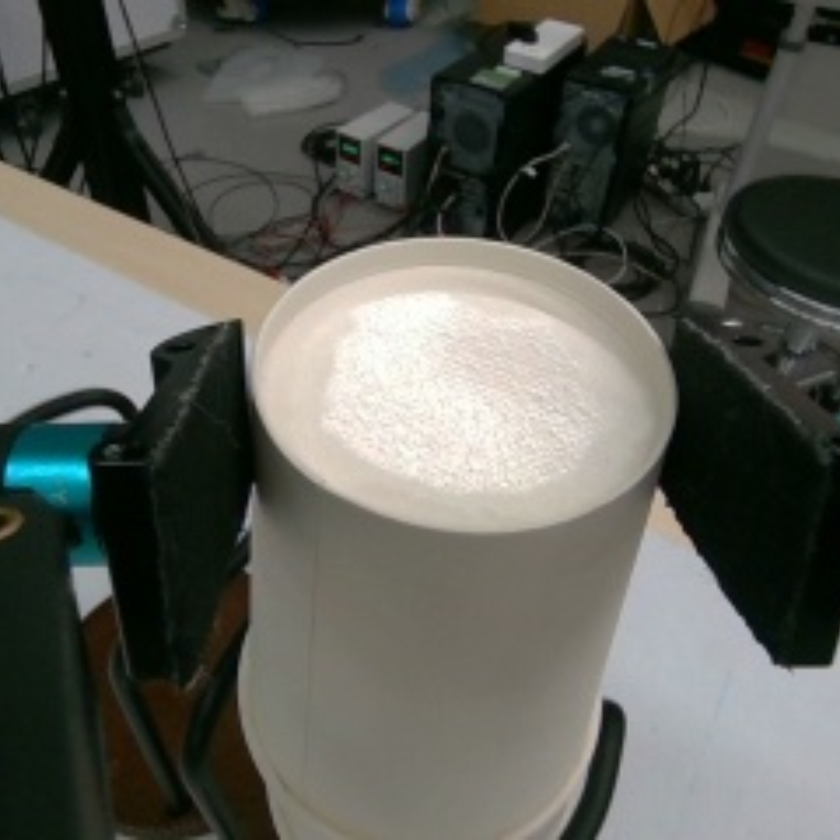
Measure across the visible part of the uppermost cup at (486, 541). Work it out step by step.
True size ≈ 5.1 cm
Edges: (254, 534), (636, 547)
Size in pixels = √((636 - 254)² + (547 - 534)²) = 382 px
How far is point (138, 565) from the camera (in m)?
0.077
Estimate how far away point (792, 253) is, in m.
0.941
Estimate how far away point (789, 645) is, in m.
0.081
